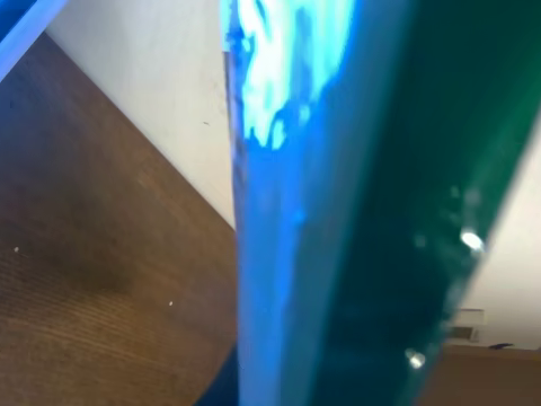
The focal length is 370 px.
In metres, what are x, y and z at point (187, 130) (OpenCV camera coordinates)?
(-0.061, -0.053, 0.269)

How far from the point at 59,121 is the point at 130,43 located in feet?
0.203

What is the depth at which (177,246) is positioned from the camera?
0.312 meters

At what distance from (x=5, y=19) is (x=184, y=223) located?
0.224 metres

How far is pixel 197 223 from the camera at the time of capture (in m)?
0.343

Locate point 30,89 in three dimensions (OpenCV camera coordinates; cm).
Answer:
(-13.1, -6.2, 20.1)

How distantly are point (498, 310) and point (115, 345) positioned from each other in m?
0.526

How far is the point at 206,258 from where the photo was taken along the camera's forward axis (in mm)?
353

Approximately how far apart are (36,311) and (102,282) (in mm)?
45

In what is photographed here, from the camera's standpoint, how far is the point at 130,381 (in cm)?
25.2

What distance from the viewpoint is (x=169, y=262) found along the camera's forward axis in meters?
0.301

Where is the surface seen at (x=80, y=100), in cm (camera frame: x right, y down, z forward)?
(-11.9, -6.4, 23.1)

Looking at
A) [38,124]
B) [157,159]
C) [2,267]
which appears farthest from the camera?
[157,159]

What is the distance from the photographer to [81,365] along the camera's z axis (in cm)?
7.4

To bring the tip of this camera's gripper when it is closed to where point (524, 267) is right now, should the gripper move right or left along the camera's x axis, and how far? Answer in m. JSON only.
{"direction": "right", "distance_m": 0.262}

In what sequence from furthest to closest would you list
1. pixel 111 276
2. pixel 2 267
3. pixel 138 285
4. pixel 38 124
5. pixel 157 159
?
1. pixel 157 159
2. pixel 138 285
3. pixel 111 276
4. pixel 38 124
5. pixel 2 267

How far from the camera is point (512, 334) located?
1.807ft

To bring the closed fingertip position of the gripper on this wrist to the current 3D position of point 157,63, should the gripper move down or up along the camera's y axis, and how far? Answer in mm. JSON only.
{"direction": "up", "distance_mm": 118}

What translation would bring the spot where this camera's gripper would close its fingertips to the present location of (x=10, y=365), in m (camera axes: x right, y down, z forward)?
(-0.130, 0.046, 0.087)

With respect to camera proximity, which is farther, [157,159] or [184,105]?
[157,159]

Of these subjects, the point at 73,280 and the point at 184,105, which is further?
the point at 184,105

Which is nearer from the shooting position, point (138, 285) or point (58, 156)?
point (58, 156)

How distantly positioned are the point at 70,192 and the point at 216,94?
0.351 ft

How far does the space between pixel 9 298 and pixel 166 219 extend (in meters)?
0.131

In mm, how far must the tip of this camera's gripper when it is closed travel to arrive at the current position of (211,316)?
275

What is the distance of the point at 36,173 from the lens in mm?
201

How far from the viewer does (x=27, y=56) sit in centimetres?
20.1
